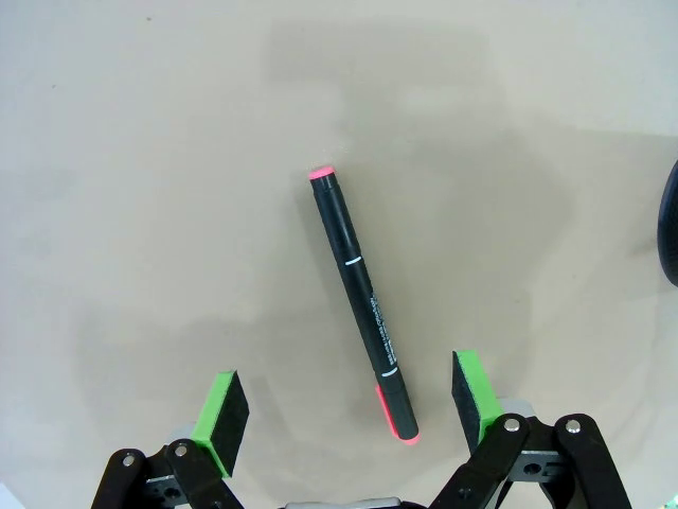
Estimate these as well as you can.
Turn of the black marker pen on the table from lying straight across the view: 72°
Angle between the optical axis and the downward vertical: 20°
